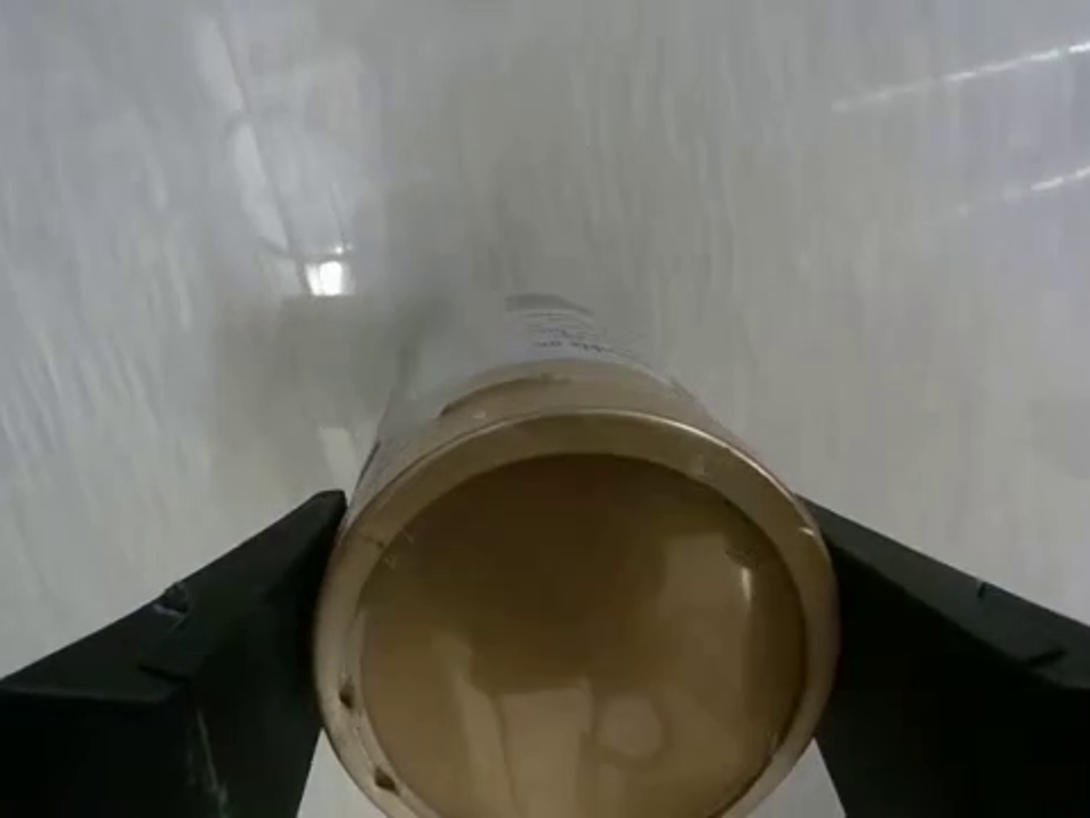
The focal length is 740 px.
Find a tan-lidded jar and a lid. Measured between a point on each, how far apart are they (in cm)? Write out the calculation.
Tan-lidded jar: at (577, 605), depth ~ 8.2 cm
Lid: at (577, 650), depth ~ 8.3 cm
Difference across the image ~ 0.5 cm
Depth difference = 8.3 - 8.2 = 0.1 cm
Distance = sqrt(difference across the image**2 + depth difference**2) = sqrt(0.5**2 + 0.1**2) = 0.5 cm
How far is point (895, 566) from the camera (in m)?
0.079
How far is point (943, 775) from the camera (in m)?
0.068
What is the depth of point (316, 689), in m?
0.084
